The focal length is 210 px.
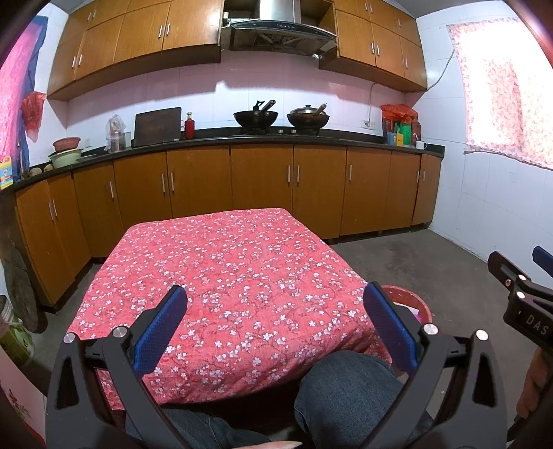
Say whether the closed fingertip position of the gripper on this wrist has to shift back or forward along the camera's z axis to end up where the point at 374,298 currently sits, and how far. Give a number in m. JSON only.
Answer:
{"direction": "back", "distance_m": 0.033}

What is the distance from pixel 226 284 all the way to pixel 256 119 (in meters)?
1.24

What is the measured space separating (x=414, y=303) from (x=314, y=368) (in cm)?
57.7

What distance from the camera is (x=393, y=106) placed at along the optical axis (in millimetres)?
1732

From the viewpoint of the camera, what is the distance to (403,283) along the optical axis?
109.4cm

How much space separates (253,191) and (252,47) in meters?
1.28

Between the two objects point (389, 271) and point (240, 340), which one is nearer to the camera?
point (240, 340)

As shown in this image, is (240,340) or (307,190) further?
(307,190)

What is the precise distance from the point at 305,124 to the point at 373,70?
0.94 metres

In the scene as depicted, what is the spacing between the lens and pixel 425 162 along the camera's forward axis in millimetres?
1506

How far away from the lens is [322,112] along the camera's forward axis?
135.7 cm

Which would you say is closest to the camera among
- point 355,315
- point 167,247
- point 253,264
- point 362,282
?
point 355,315

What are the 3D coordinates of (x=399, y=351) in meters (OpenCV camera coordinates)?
(0.051, 0.053, 0.066)

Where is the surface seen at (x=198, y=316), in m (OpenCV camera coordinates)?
(-0.116, 0.137, 0.284)

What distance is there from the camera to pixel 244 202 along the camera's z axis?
1291 mm

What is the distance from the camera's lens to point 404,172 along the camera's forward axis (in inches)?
58.70

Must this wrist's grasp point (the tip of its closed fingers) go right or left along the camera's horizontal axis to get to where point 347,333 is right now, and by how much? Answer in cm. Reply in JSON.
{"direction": "right", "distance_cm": 10.5}

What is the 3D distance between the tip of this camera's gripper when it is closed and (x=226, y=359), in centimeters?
17.4

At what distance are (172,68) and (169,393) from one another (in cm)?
204.8

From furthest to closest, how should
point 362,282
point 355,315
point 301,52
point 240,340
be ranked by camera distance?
point 301,52 → point 362,282 → point 355,315 → point 240,340

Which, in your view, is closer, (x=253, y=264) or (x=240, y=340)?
(x=240, y=340)

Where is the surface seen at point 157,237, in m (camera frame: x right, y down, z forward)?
(-0.336, 0.035, 0.536)

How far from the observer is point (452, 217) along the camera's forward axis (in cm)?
152.2

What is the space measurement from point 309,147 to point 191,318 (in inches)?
47.83

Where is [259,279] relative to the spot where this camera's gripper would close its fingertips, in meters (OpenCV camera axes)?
(-0.030, 0.065, 0.246)

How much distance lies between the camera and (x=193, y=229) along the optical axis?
0.59 m

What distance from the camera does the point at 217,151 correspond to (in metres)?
1.15
